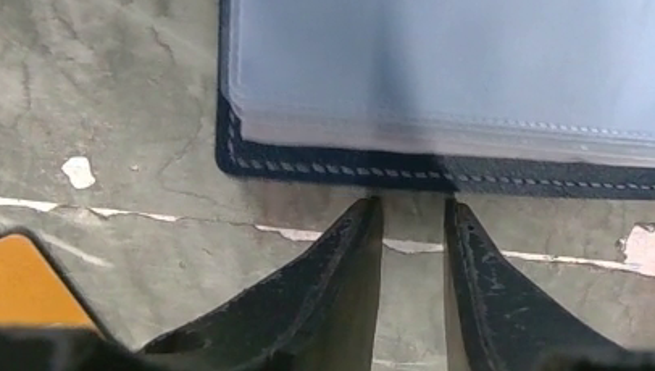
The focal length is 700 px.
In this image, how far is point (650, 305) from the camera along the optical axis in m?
0.16

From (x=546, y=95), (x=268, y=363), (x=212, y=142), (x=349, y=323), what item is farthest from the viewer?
(x=212, y=142)

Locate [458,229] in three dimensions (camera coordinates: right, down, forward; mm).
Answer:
(23, 8, 120)

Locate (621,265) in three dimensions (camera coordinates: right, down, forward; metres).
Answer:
(0.070, 0.019, 0.159)

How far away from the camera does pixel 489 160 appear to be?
13.6 cm

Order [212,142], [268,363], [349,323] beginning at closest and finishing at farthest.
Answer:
[268,363] < [349,323] < [212,142]

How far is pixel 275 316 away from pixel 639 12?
0.08 metres

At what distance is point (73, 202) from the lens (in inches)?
6.13

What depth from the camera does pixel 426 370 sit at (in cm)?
17.5

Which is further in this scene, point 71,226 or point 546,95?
point 71,226

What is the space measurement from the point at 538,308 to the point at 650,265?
88mm

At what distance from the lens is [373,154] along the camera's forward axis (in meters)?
0.14

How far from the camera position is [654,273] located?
0.16 meters

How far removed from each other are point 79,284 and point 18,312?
14 millimetres

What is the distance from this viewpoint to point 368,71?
0.412 feet

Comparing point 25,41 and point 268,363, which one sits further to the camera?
point 25,41

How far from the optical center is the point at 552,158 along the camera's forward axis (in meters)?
0.13

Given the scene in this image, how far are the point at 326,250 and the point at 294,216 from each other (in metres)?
0.04

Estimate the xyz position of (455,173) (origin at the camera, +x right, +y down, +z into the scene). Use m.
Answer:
(0.026, -0.002, 0.140)

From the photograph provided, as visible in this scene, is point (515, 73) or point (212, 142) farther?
point (212, 142)

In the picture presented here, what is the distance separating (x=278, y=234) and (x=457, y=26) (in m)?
0.06

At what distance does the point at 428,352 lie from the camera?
172 millimetres

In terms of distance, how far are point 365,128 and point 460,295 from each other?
48 mm
